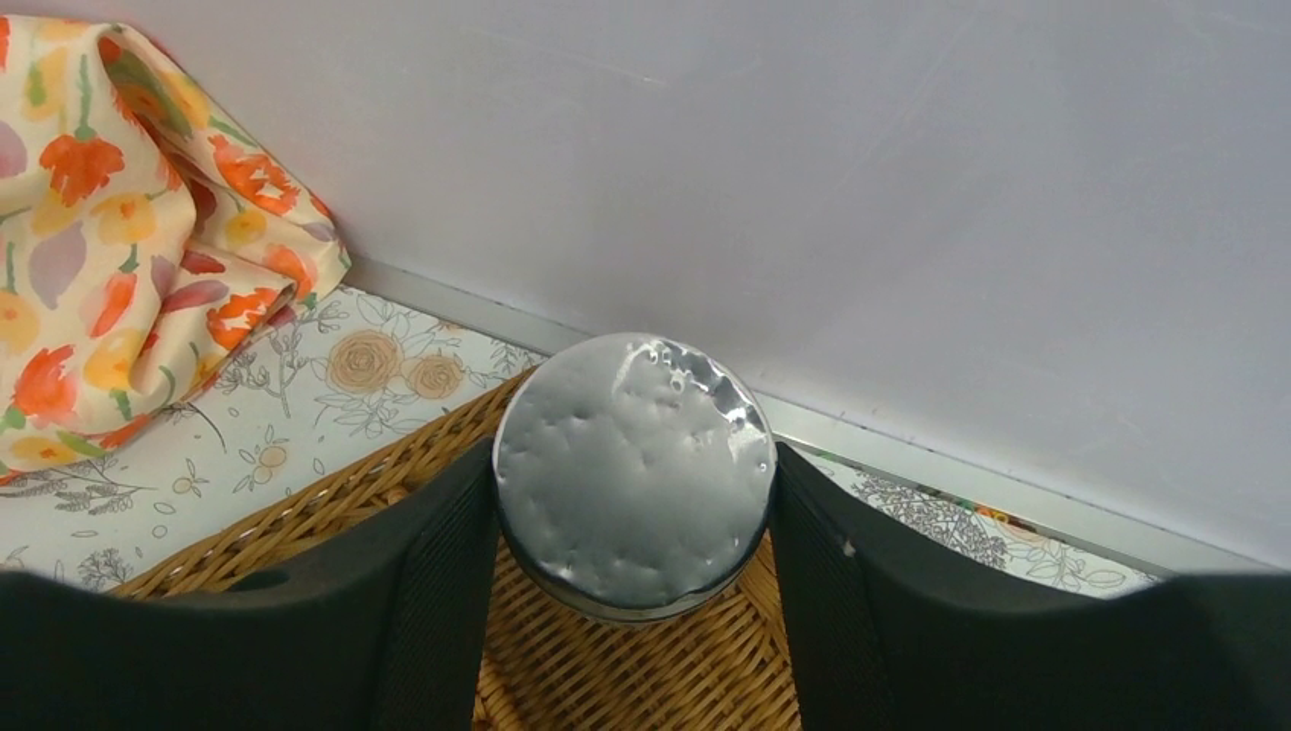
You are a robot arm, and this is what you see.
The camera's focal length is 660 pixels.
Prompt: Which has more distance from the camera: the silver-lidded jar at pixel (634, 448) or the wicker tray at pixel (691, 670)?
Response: the wicker tray

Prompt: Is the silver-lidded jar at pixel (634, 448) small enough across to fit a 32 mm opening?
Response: no

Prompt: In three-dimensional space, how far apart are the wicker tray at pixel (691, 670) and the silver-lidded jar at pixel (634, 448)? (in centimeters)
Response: ~19.6 cm

